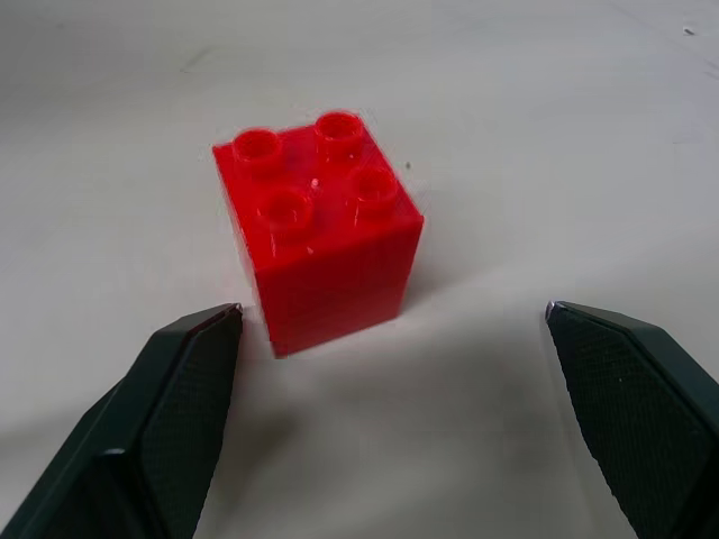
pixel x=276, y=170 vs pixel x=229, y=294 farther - pixel x=229, y=294
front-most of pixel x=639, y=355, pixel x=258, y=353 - pixel x=639, y=355
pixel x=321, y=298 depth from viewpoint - 8.1 centimeters
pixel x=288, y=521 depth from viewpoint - 7.9 centimeters
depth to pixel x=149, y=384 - 6.3 centimeters
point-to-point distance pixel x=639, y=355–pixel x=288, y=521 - 6.5 centimeters
